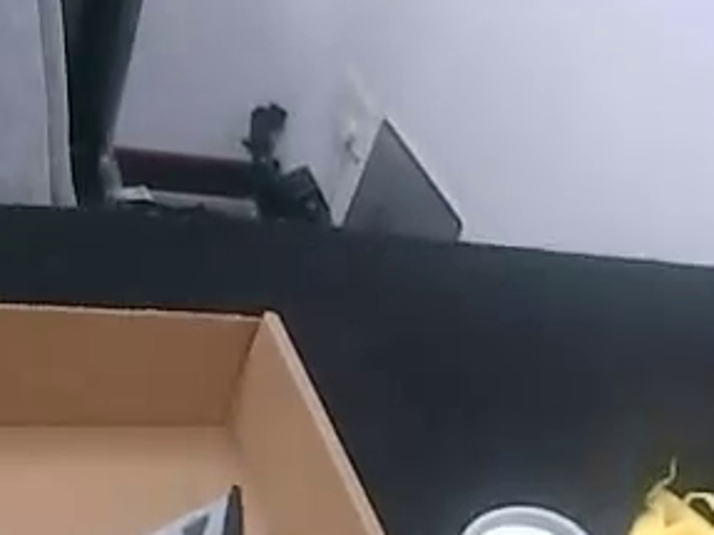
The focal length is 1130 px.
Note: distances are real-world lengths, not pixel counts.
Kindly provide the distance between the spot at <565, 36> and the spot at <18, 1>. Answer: Best guess: 79.3 centimetres.
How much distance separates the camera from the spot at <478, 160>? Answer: Roughly 146.0 centimetres from the viewpoint.
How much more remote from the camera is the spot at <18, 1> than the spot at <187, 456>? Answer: It's 20.0 centimetres farther away.
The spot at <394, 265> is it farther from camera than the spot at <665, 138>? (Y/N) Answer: N
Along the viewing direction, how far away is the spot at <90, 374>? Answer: 39.7 centimetres or so.
